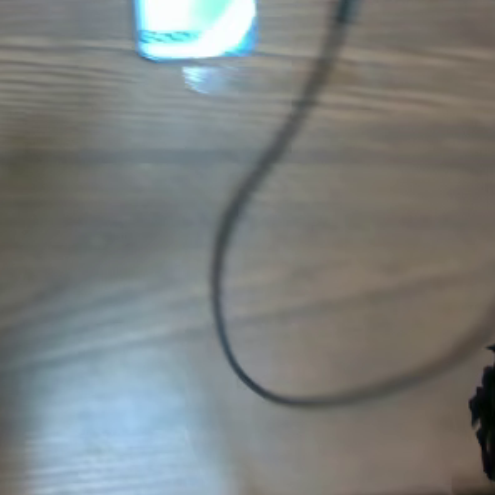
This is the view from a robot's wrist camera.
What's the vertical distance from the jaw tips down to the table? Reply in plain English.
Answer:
The tips are 28.5 centimetres up.
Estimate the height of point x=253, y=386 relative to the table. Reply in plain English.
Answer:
It's 0.0 centimetres up.
